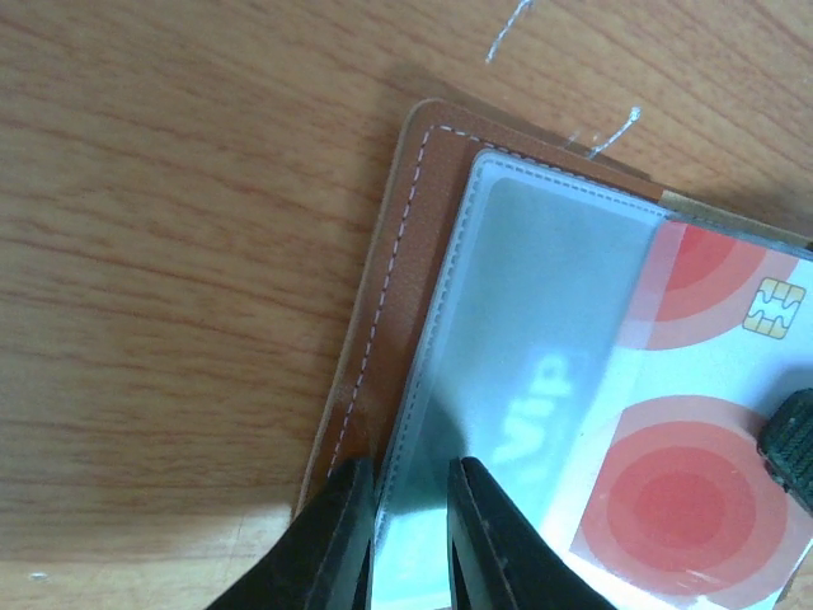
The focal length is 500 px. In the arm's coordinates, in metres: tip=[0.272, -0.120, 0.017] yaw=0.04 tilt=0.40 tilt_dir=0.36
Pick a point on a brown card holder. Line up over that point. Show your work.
Brown card holder: pixel (445, 136)
Going straight down, the gripper lands at: (409, 488)
Offset right in the image ≈ 0.008 m
Offset up in the image ≈ 0.064 m
Image right, in the arm's axes = (cos(yaw), sin(yaw)) = (cos(0.04), sin(0.04)) = (0.999, 0.040)
Image up, in the arm's axes = (-sin(yaw), cos(yaw)) = (-0.040, 0.999)
Move = offset right × image right + offset up × image up = 0.008 × (0.999, 0.040) + 0.064 × (-0.040, 0.999) = (0.005, 0.064) m
Target = tip + move = (0.272, -0.120) + (0.005, 0.064) = (0.277, -0.056) m
Distance to move = √(0.005² + 0.064²) = 0.064 m
Lined up before the move (within 0.02 m)? 0.064 ≥ 0.02, so no
